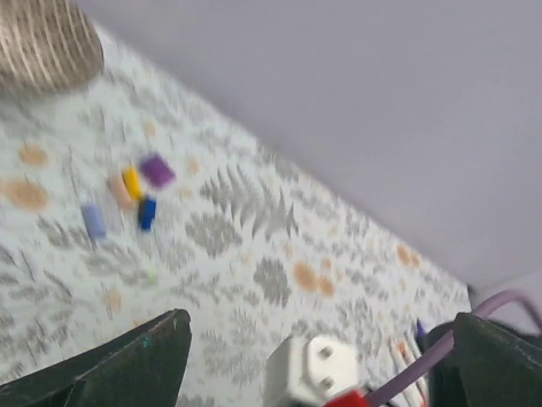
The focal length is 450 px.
In camera coordinates, the patterned bowl at [33, 45] has a depth of 39.0 cm.
The off-center distance of the patterned bowl at [33, 45] from the gripper centerline is 25.6 cm left.
